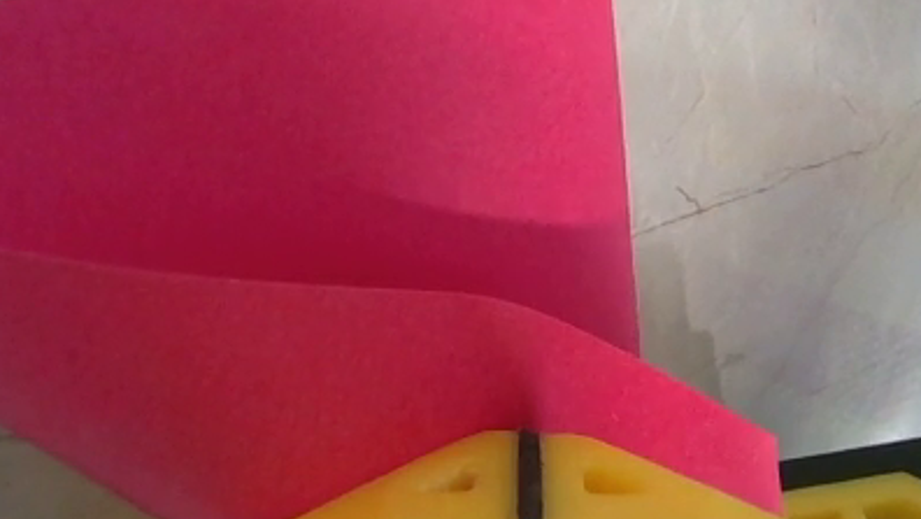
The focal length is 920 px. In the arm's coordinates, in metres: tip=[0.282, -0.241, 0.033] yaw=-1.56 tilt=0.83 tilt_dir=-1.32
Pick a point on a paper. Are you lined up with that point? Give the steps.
Paper: pixel (259, 187)
Going straight down, the gripper lands at: (430, 429)
Offset right in the picture ~ -0.020 m
Offset up in the picture ~ 0.034 m
Picture right, in the arm's axes = (cos(yaw), sin(yaw)) = (cos(-1.56), sin(-1.56)) = (0.011, -1.000)
Picture up, in the arm's axes = (-sin(yaw), cos(yaw)) = (1.000, 0.011)
Move = offset right * picture right + offset up * picture up = -0.020 * (0.011, -1.000) + 0.034 * (1.000, 0.011) = (0.034, 0.020) m
Target = tip + move = (0.282, -0.241) + (0.034, 0.020) = (0.316, -0.221) m
Length of the move = sqrt(0.034**2 + 0.020**2) = 0.039 m
Lined up (within 0.02 m)? 0.039 >= 0.02, so no
